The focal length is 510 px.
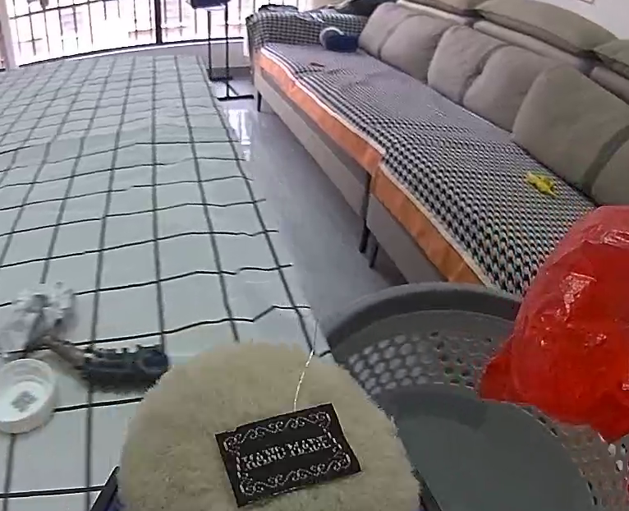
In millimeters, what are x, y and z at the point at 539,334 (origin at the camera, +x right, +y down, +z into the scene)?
(70, 22, 145)

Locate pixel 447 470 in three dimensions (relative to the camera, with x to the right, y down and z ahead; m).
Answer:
(0.124, 0.187, 0.412)

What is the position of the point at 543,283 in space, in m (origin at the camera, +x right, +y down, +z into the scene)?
(0.076, 0.007, 0.155)

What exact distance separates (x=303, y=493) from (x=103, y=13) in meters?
4.134

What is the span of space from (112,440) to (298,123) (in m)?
2.043

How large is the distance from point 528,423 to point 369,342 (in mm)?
160

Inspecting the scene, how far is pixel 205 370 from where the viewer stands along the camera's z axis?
104 mm

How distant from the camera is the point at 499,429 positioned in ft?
1.280

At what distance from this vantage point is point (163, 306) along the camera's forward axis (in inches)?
11.00

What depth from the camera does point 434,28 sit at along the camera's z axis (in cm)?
219.3

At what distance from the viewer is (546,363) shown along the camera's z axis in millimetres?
141

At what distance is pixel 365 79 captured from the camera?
6.704ft

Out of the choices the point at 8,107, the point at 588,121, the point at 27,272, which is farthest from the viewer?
the point at 588,121

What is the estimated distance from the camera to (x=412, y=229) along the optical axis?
120.3cm

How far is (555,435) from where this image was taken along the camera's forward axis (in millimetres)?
354

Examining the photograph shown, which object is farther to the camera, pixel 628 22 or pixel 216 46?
pixel 216 46

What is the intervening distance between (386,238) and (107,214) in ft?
3.757

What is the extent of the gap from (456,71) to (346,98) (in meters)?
0.594

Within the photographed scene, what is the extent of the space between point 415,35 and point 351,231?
112.2 centimetres

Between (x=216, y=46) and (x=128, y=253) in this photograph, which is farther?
(x=216, y=46)

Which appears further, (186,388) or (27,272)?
(27,272)

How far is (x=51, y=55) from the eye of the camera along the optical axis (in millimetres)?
3332

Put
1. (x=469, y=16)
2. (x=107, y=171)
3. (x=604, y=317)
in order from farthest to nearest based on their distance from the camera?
(x=469, y=16) > (x=107, y=171) > (x=604, y=317)
